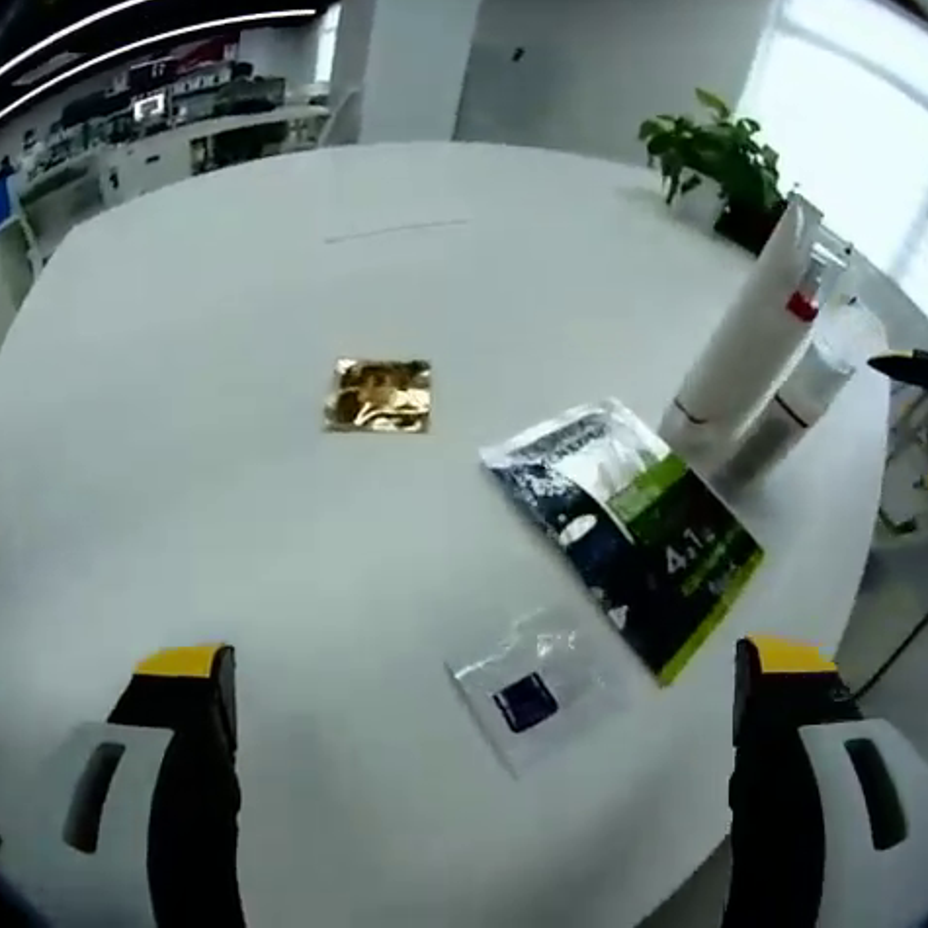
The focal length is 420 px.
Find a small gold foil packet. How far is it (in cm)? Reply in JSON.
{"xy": [381, 395], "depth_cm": 25.2}
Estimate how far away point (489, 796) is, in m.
0.128
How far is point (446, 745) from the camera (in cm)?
14.1
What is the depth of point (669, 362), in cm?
33.7
